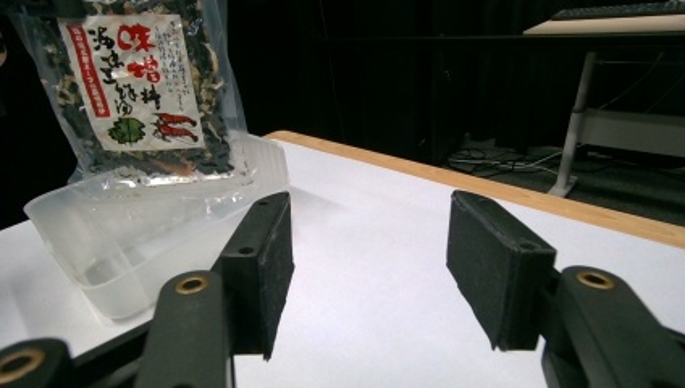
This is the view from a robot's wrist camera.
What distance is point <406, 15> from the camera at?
It's 1439 millimetres away.
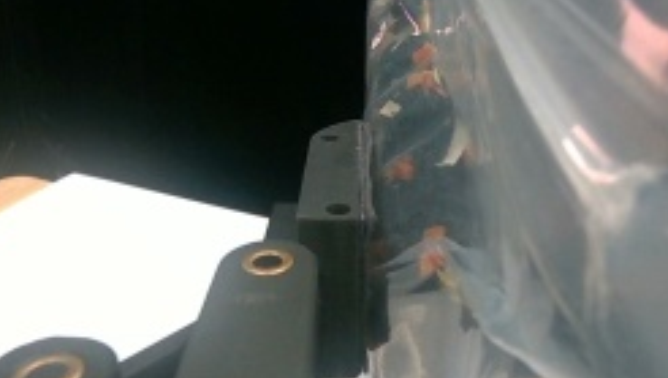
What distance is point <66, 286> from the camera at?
It's 452 millimetres away.
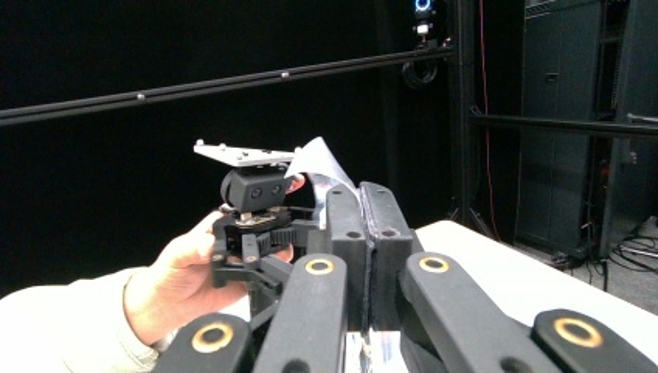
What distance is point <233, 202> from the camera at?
It's 277 millimetres away.
